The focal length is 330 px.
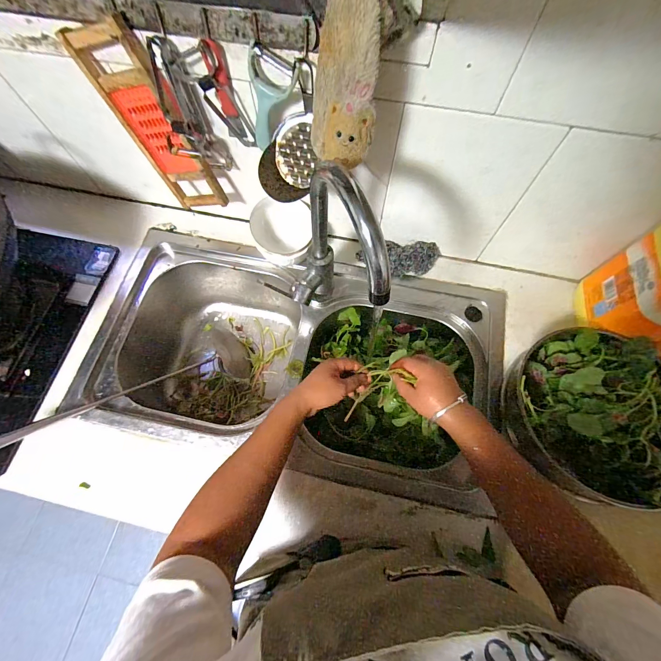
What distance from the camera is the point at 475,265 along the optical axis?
646 mm

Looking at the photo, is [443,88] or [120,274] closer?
[443,88]

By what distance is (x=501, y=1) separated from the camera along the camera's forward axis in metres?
0.304

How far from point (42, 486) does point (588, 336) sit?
2.842 ft

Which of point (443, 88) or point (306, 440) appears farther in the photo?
point (306, 440)

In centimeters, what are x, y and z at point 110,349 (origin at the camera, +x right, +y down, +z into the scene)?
(-40.1, 3.5, 60.0)

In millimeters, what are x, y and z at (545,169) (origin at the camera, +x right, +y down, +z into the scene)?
(293, -219, 448)

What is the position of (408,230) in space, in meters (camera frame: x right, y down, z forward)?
(0.145, -0.187, 0.615)

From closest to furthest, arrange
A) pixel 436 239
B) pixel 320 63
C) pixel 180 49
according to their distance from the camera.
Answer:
pixel 320 63 < pixel 180 49 < pixel 436 239

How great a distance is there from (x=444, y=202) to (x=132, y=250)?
0.601 meters

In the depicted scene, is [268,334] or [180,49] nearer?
[180,49]

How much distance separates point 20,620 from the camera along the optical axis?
1053mm

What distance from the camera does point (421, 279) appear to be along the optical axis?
2.075 feet

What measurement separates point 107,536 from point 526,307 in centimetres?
149.2

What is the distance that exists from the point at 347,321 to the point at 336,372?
0.213 m

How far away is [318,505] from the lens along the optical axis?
502 millimetres

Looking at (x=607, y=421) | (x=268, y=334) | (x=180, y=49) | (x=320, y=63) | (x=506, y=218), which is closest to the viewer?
(x=320, y=63)

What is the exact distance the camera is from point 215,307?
2.646 ft

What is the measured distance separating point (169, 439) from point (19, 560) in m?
1.165

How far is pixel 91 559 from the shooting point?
1125 mm

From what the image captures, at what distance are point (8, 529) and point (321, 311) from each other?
144.6 centimetres

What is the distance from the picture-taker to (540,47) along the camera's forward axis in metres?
0.334

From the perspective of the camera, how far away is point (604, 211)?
49.3cm
